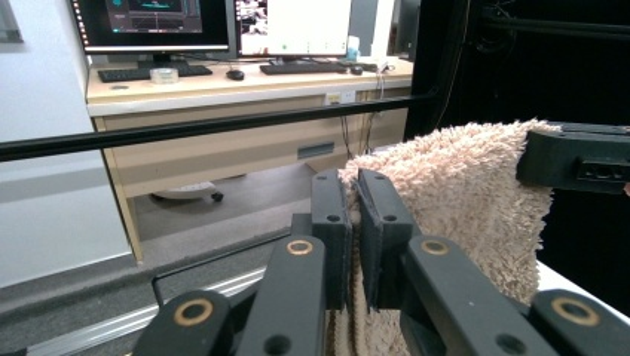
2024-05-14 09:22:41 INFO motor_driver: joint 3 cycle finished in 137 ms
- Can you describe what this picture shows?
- A dark robotic gripper pinches a fluffy beige cloth that another gripper holds on the right, with a desk carrying two monitors, keyboards and mice in the background.
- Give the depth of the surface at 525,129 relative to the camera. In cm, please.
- 14.8 cm
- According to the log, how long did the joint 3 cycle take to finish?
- The joint 3 cycle took 137 ms to finish.
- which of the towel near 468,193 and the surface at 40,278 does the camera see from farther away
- The surface at 40,278
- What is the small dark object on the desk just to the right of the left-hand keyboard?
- It is a black computer mouse.
